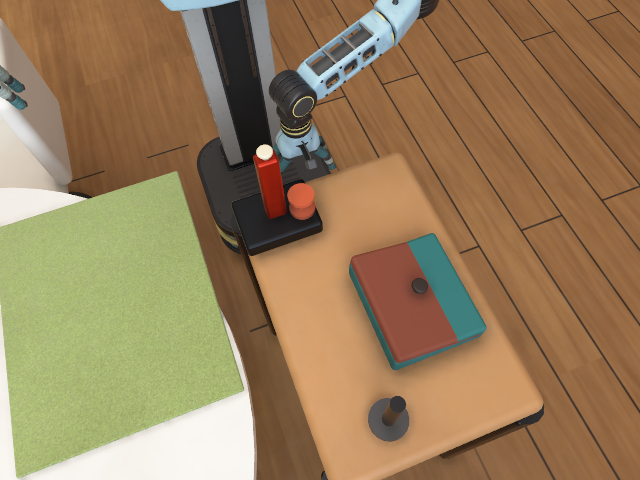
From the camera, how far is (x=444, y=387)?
2.919 feet

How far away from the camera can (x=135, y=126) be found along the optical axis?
2.221m

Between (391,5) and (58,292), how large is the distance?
85.9 cm

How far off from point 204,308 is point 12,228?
1.600 feet

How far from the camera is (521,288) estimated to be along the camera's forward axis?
1822 mm

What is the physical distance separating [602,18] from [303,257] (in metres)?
2.292

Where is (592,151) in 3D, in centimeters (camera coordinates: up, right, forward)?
(36.5, 112.3, 209.2)

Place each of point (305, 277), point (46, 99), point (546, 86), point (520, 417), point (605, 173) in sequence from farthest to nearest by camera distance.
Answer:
1. point (546, 86)
2. point (605, 173)
3. point (46, 99)
4. point (305, 277)
5. point (520, 417)

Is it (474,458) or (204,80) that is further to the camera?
(474,458)

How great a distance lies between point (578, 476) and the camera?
1.536 meters

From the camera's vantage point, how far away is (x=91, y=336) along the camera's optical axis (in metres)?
1.005

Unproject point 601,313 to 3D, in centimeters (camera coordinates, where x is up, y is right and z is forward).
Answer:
(-25.6, 98.2, 177.1)

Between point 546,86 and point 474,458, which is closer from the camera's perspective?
point 474,458

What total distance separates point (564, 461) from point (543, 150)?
1195 millimetres

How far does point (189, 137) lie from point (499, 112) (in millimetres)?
1345

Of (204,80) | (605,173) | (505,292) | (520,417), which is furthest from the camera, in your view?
(605,173)

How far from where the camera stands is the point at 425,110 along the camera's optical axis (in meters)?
2.218

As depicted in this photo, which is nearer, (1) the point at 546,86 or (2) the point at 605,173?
(2) the point at 605,173

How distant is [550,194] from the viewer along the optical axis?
2001mm

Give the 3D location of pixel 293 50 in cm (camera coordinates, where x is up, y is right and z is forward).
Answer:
(90.0, -12.6, 241.1)

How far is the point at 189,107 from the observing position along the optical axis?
2.263m

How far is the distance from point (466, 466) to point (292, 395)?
0.581 m

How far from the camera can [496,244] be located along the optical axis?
190.6cm
